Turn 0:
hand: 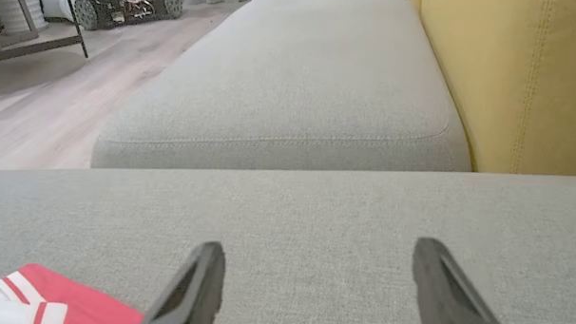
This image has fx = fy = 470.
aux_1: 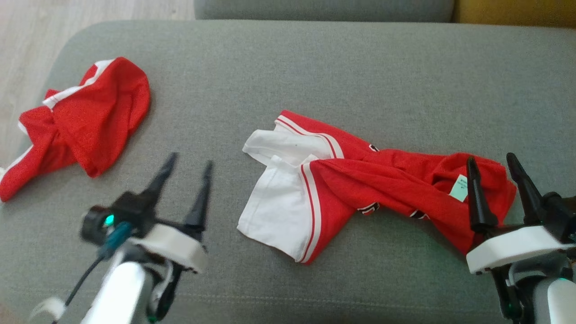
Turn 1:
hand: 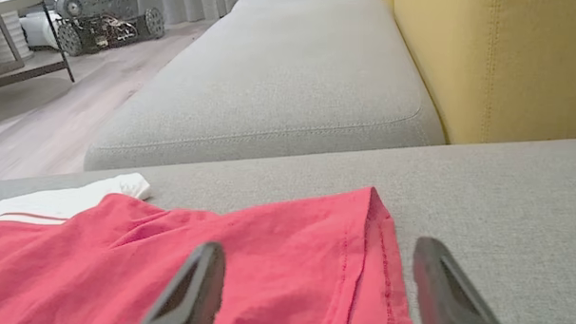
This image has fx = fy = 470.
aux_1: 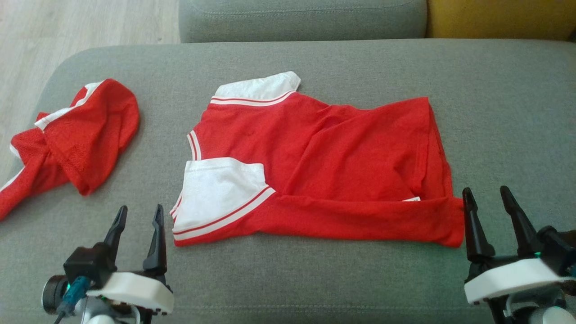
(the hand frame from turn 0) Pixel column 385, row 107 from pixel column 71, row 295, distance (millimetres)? roughly 497 mm
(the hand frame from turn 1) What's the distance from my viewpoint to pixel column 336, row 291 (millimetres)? roughly 282 mm
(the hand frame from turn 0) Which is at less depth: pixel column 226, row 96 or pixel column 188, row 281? pixel column 188, row 281
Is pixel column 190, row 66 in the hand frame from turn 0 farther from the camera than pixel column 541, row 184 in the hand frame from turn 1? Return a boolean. true
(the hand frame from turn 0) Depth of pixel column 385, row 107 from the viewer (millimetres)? roughly 681 mm
